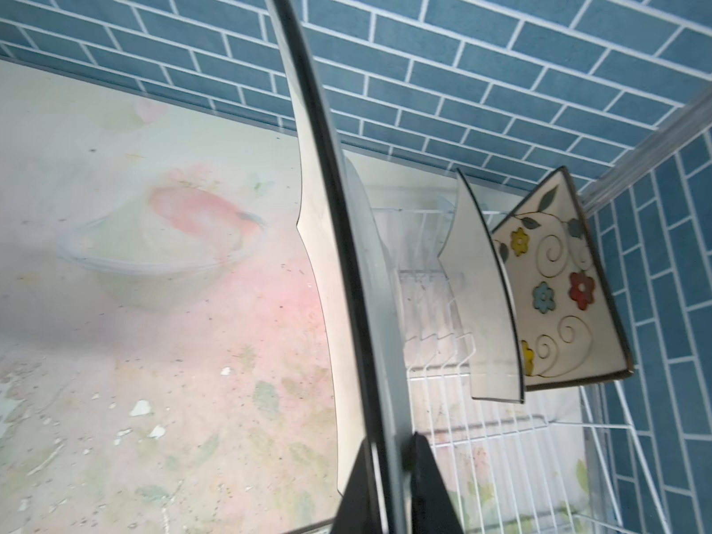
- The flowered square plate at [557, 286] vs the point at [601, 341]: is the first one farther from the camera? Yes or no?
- yes
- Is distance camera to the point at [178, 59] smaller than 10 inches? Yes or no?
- no
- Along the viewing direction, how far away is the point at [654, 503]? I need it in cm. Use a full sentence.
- Looking through the camera, the point at [654, 503] is about 36.3 centimetres away.
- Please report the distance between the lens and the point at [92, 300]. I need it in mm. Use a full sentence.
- Measured from the camera, the point at [92, 300] is 456 millimetres away.
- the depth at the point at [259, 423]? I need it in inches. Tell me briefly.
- The point at [259, 423] sits 16.1 inches from the camera.
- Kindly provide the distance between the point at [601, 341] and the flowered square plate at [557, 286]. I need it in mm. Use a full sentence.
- Measured in 3D, the distance from the point at [601, 341] to the flowered square plate at [557, 286] is 75 millimetres.
